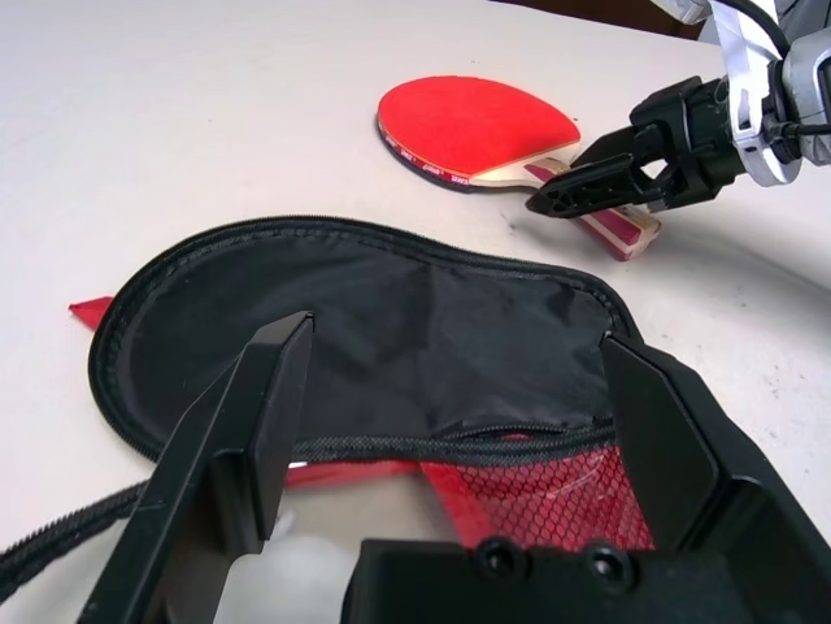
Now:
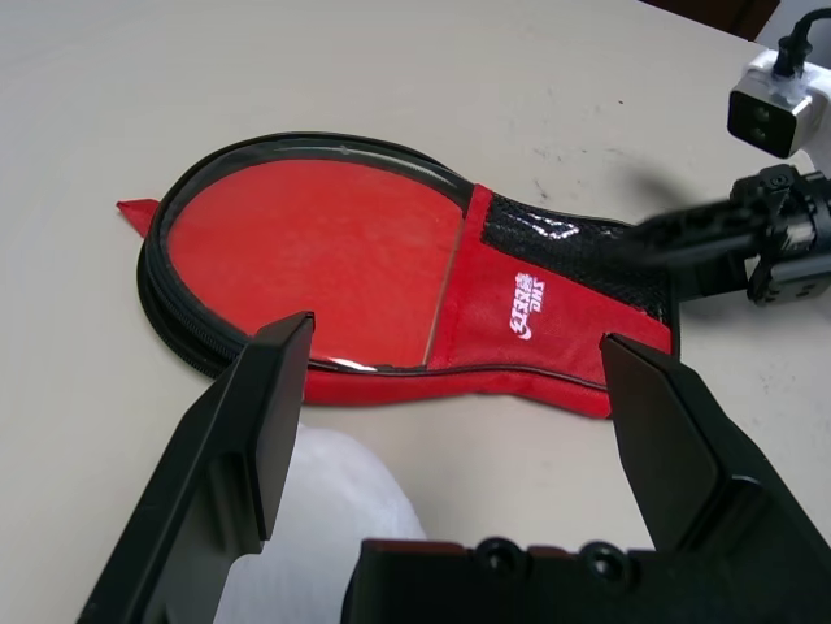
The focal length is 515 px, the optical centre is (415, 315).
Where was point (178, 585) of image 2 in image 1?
on the gripper
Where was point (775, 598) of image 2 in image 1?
on the gripper
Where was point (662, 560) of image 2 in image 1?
on the gripper
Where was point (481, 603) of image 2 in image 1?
on the gripper
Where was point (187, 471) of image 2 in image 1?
on the gripper
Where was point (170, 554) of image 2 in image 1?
on the gripper
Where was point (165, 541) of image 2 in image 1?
on the gripper
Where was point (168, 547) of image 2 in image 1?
on the gripper
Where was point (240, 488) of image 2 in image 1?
on the gripper
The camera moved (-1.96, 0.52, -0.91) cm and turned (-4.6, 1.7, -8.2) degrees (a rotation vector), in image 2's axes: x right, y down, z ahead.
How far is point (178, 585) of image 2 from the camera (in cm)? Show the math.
Match in image 1: it moves with the camera, so can't triangulate
Depth by eye ≈ 6.6 cm
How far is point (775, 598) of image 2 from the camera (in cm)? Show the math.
Match in image 1: it moves with the camera, so can't triangulate
Depth by eye ≈ 7.1 cm
